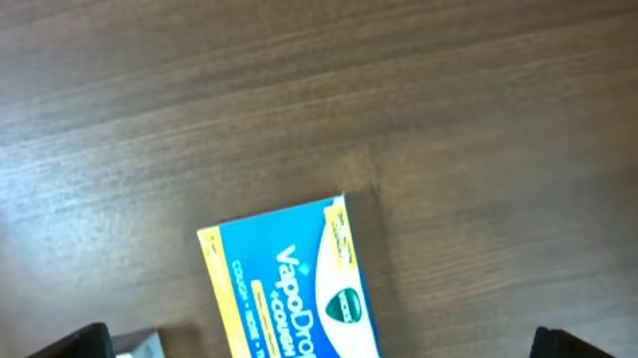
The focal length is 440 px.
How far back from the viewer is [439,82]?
0.813 feet

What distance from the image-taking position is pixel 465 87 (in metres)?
0.247

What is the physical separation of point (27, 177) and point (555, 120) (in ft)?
1.022

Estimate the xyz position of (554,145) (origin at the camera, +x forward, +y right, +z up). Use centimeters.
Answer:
(24.6, 13.6, 1.9)

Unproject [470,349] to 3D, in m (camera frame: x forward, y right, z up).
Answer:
(0.255, 0.091, -0.102)

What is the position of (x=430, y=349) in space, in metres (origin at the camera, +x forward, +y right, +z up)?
(0.256, 0.067, -0.102)

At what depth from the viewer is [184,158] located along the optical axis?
25.8 cm

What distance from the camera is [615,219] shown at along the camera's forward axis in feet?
0.809

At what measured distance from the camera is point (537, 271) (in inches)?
9.86

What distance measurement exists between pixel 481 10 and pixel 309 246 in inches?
6.45

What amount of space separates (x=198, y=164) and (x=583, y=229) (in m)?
0.229

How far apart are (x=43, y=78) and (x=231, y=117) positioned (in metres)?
0.113

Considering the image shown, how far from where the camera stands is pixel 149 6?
0.833 ft

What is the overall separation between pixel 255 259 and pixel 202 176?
0.208 feet

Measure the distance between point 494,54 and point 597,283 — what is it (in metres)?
0.148

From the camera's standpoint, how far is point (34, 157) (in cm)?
26.2

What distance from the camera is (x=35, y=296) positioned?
0.267 m

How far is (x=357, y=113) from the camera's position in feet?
0.824
